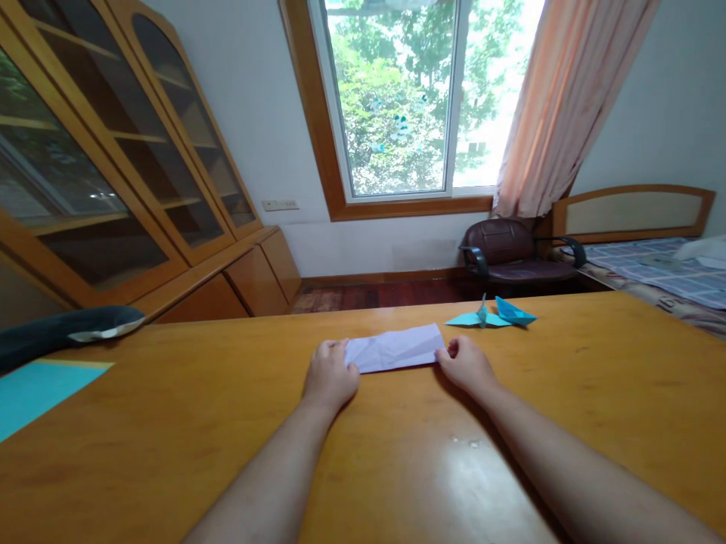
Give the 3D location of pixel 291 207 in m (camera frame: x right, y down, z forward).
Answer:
(-0.494, -0.599, 1.694)

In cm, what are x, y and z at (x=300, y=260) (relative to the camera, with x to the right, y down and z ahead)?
(-50.5, -12.6, 198.7)

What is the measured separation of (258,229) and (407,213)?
105.0 centimetres

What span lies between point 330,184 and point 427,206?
2.277ft

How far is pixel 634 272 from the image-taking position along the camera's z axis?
1.139m

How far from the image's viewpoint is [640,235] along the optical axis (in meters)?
1.627

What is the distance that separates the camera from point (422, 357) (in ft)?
1.434

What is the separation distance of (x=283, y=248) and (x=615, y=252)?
221.9 cm

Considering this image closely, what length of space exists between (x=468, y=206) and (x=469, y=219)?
0.462 feet

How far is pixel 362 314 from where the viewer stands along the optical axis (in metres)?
0.627

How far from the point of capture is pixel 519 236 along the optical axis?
1579 mm

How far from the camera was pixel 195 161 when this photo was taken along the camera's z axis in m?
1.168

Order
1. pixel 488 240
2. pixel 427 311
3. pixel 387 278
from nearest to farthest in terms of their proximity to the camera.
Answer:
pixel 427 311, pixel 488 240, pixel 387 278

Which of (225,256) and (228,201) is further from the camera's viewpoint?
(228,201)

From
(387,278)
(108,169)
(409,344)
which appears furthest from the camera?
(387,278)

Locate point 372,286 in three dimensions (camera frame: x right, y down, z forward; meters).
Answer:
(0.083, 0.156, 1.977)

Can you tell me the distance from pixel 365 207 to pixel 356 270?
2.224 feet

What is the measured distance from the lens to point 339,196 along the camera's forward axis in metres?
1.620

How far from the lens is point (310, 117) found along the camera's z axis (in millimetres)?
1356

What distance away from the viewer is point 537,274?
1262 mm

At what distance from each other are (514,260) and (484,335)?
1.560m

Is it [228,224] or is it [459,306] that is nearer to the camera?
[459,306]

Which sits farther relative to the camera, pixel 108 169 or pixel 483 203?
pixel 483 203
